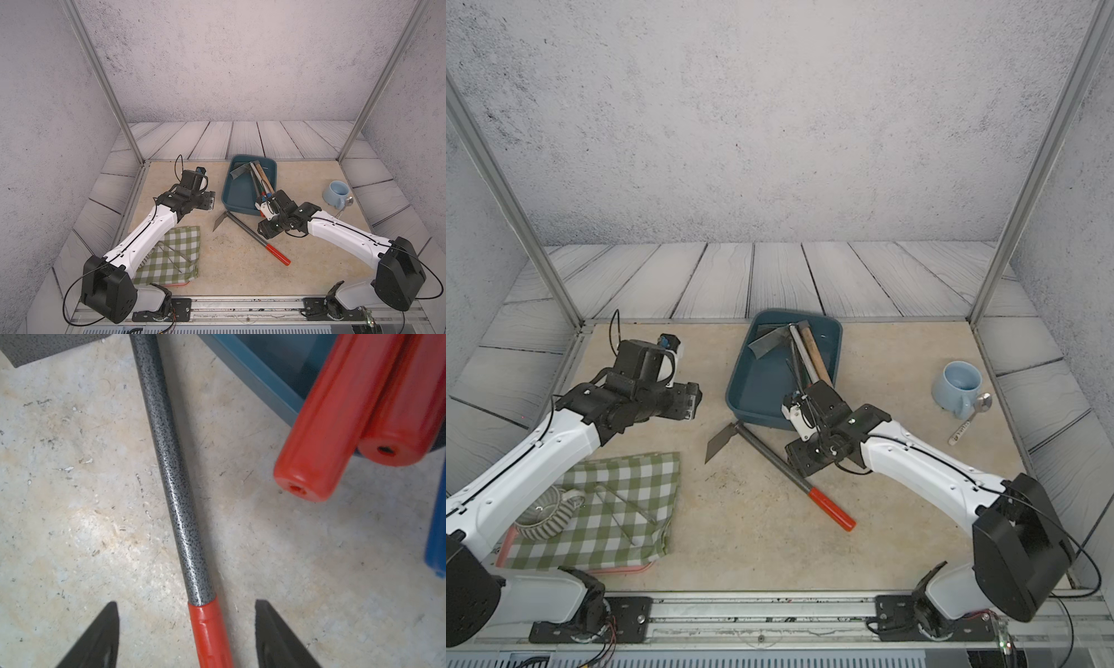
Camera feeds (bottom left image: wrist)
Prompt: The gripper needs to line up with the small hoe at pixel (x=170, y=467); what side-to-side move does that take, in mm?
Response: 16mm to the left

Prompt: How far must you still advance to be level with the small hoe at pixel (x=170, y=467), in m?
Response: 0.095m

